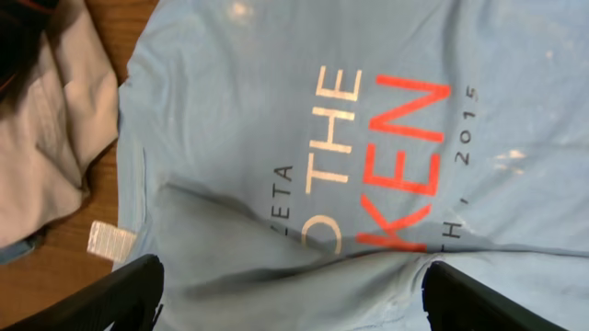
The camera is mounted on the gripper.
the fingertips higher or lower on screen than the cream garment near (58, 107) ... Lower
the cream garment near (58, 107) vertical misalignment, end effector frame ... Up 0.02 m
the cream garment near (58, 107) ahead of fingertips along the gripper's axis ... 0.12 m
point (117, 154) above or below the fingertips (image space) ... Above
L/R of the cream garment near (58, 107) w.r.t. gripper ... Left
